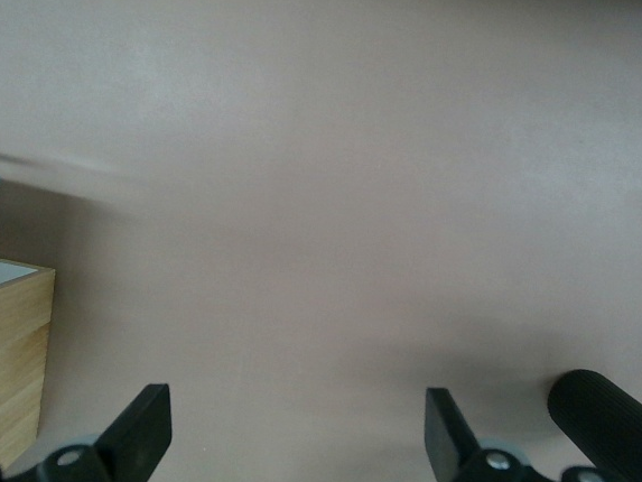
**Question:** How far back from the lens is the surface at (338, 460)? Roughly is fine.
**Answer:** 62 centimetres.

**Question:** Range to the surface at (296, 243)? Roughly is fine.
**Answer:** 57 centimetres.

**Question:** From the camera, how far is the surface at (74, 395)? Roughly is fine.
**Answer:** 61 centimetres.

**Question:** distance camera the surface at (535, 230)
Roughly is fine.
**Answer:** 56 centimetres.

**Question:** the depth at the surface at (294, 48)? Roughly is fine.
**Answer:** 53 centimetres.

**Question:** How distant is the surface at (535, 230) from the surface at (338, 460)? Roughly is fine.
**Answer:** 42 centimetres.

